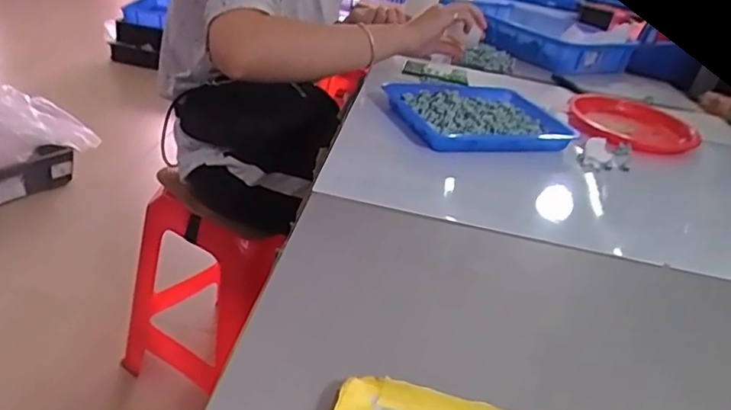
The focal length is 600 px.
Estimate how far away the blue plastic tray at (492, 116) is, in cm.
79.2
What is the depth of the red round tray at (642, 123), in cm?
88.8
